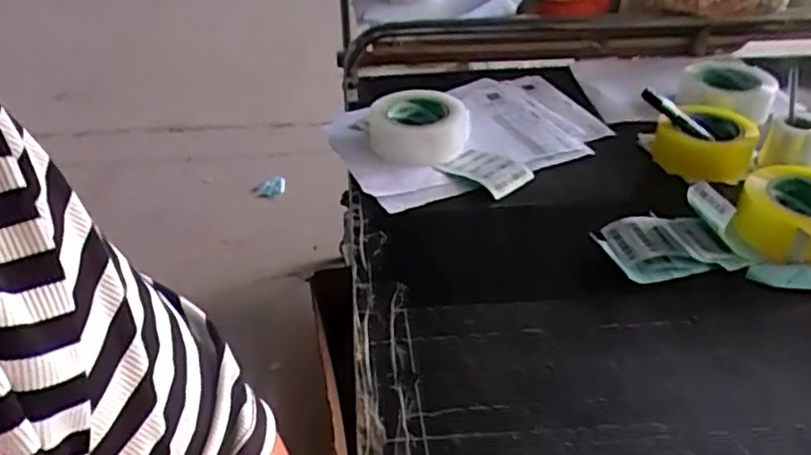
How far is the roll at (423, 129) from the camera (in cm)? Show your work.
Edges: (368, 127), (470, 127)
True size ≈ 12.7 cm
Size in the image = 470 - 368 = 102 px
Focal length ≈ 660 px
Distance from the camera = focal length · true size / size in the image = 660 · 12.7 / 102 = 82.2 cm
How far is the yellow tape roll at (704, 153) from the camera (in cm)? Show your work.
Edges: (650, 143), (758, 143)
True size ≈ 13.0 cm
Size in the image = 758 - 650 = 108 px
Distance from the camera = focal length · true size / size in the image = 660 · 13.0 / 108 = 79.4 cm
